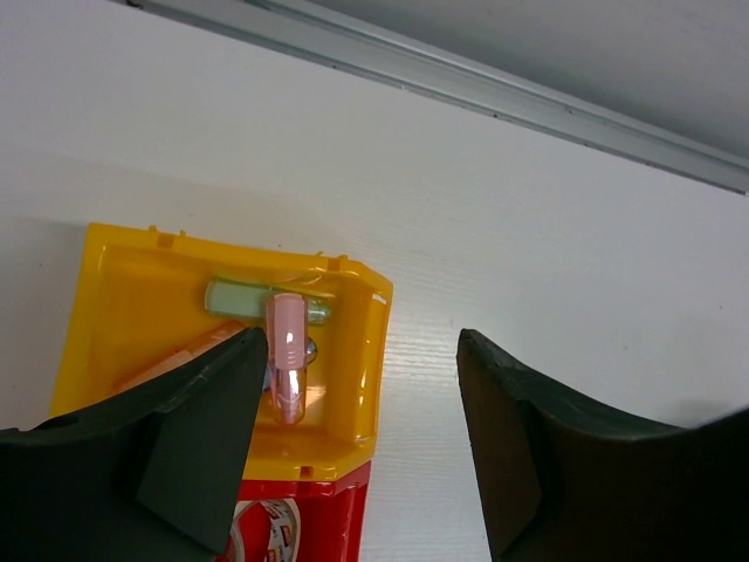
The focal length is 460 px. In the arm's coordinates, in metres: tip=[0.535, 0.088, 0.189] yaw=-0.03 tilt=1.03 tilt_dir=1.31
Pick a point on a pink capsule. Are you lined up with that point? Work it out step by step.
Pink capsule: at (284, 315)
Spot straight below the gripper: (282, 333)
Error right in the image ≈ 0.001 m
Error up in the image ≈ 0.011 m
Image right, in the arm's axes = (cos(yaw), sin(yaw)) = (cos(-0.03), sin(-0.03)) = (1.000, -0.030)
Image up, in the arm's axes = (-sin(yaw), cos(yaw)) = (0.030, 1.000)
Move = error right × image right + error up × image up = 0.001 × (1.000, -0.030) + 0.011 × (0.030, 1.000) = (0.001, 0.011) m
Goal = tip + move = (0.535, 0.088) + (0.001, 0.011) = (0.536, 0.099) m
Length of the move = √(0.001² + 0.011²) = 0.011 m
Lined up (within 0.02 m)? 0.011 < 0.02, so yes
